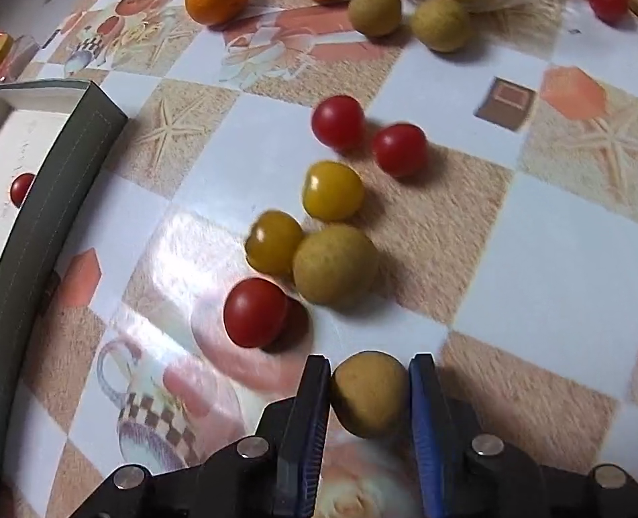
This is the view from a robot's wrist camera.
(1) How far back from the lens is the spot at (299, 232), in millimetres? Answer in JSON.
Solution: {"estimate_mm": 142}
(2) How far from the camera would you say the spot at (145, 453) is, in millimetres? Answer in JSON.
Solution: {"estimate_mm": 149}
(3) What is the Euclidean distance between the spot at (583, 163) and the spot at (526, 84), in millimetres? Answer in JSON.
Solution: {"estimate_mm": 44}
